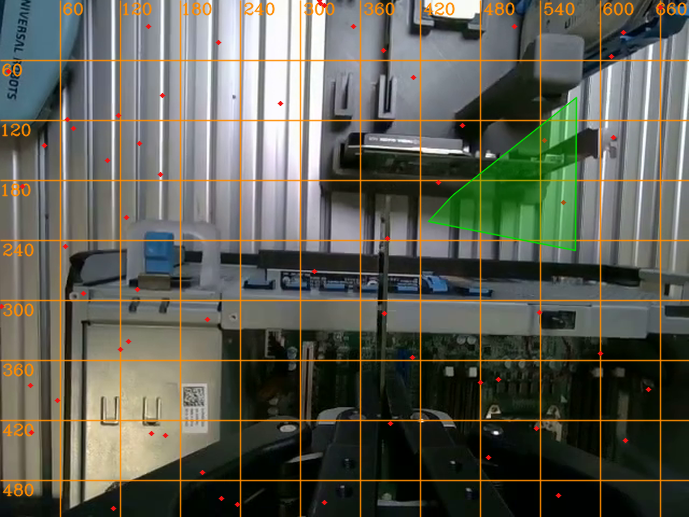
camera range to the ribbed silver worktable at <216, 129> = 36.3 cm
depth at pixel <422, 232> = 38.5 cm
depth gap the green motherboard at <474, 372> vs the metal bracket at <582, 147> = 8.8 cm
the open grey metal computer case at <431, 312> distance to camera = 21.4 cm
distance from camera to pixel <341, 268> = 36.5 cm
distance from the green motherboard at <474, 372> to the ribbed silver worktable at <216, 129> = 30.6 cm
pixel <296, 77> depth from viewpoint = 36.7 cm
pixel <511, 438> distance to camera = 9.8 cm
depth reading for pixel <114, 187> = 35.8 cm
